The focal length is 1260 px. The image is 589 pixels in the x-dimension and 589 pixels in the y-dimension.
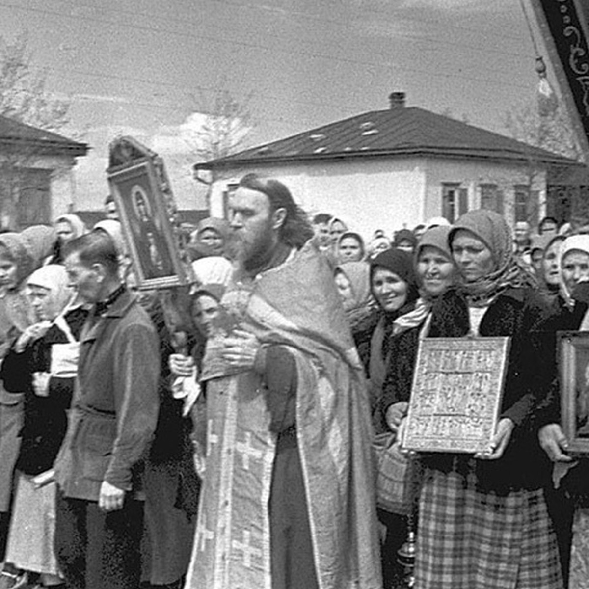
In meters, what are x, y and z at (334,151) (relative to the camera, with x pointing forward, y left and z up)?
(36.44, -1.17, 4.13)

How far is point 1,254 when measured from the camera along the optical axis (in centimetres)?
710

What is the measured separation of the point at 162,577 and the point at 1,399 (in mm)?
1556

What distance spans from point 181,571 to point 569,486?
199 cm

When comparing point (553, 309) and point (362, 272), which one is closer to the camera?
point (553, 309)

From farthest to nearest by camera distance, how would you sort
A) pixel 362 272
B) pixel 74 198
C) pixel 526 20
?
1. pixel 74 198
2. pixel 362 272
3. pixel 526 20

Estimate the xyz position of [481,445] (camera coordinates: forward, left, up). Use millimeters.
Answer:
(4629, -684, -555)

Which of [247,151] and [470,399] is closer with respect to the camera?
[470,399]

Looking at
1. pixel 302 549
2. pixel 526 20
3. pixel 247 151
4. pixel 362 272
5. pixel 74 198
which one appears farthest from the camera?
pixel 247 151

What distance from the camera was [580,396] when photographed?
14.7ft

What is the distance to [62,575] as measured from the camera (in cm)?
554

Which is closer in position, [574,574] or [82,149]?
[574,574]

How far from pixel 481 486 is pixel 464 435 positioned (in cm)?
25

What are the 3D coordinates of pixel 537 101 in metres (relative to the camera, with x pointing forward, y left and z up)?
(9.24, -1.78, 1.41)

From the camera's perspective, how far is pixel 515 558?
482 centimetres

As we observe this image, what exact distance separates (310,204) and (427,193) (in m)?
4.00

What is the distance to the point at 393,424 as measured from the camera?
5.12 meters

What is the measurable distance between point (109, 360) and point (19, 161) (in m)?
25.6

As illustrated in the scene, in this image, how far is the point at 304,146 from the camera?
124ft

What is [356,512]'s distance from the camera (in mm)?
4754

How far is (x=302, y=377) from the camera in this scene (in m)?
4.58

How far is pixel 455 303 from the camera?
4.97m

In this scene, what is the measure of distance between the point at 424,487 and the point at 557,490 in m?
0.55
